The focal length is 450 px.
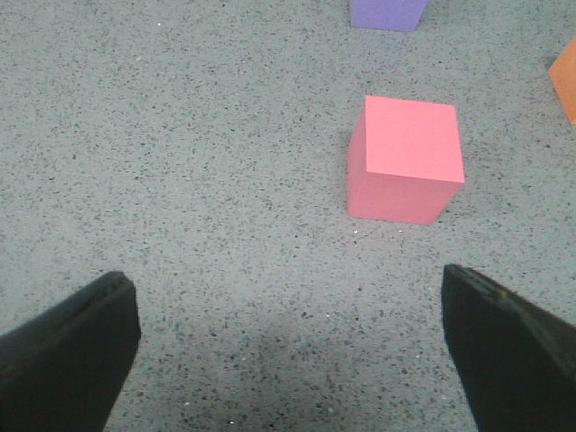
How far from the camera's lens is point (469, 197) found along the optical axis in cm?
33.6

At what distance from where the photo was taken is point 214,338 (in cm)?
27.4

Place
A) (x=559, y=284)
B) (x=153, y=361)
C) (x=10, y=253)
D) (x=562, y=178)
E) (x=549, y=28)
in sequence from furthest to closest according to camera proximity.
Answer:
(x=549, y=28)
(x=562, y=178)
(x=559, y=284)
(x=10, y=253)
(x=153, y=361)

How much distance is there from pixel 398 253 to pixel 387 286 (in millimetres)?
26

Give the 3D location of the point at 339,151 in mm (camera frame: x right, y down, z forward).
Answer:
(40, -50, 344)

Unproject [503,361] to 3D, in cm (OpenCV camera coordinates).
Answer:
(3.9, 2.6, 8.4)

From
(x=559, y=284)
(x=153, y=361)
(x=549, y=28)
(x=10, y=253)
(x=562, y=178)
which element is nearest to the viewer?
(x=153, y=361)

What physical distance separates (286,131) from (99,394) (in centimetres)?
28.1

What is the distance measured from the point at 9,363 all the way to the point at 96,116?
0.309 m

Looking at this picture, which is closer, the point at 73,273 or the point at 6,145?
the point at 73,273

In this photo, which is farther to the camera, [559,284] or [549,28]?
[549,28]

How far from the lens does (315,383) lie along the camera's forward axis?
268mm

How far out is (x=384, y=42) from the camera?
0.403 metres

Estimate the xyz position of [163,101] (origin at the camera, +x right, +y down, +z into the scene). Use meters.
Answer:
(-0.098, -0.091, 0.352)

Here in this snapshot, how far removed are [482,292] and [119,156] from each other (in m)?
0.290

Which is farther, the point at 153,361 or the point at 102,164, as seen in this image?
the point at 102,164

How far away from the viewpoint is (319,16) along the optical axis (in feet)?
1.351

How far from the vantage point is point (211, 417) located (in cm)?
25.5

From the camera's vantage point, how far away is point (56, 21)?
1.252ft

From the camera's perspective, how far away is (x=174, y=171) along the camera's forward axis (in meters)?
0.324

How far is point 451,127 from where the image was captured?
0.935 ft

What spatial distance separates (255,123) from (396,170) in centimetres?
13.0

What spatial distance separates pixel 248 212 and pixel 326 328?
0.307 feet
